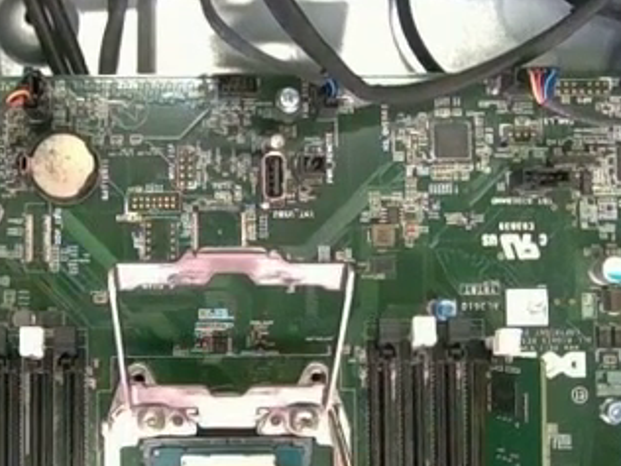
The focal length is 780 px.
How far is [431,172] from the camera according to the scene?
0.25 metres

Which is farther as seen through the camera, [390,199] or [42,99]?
[390,199]

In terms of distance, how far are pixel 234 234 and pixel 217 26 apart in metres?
0.07

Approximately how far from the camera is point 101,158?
242 mm

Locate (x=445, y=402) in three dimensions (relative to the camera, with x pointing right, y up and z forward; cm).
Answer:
(4.1, -5.2, 24.4)

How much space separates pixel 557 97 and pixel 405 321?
0.09 metres

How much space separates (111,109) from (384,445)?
0.14m

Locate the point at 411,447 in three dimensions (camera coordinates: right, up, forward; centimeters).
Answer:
(3.0, -6.6, 24.1)

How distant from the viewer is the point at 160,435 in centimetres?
23.1

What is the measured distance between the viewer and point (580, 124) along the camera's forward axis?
0.26 metres

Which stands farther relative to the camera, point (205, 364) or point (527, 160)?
point (527, 160)

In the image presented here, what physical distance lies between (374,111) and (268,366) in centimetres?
8.7

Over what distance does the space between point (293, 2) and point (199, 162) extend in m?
0.07

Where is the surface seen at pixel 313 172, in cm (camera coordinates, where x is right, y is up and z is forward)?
(0.0, 1.9, 24.4)

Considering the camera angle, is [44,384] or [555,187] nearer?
[44,384]

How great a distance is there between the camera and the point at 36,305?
233mm

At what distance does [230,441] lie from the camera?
0.23 meters

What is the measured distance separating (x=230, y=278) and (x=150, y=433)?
53 mm

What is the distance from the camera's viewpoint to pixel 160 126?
0.24 metres

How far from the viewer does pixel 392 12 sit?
0.27 m

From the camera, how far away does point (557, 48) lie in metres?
0.28
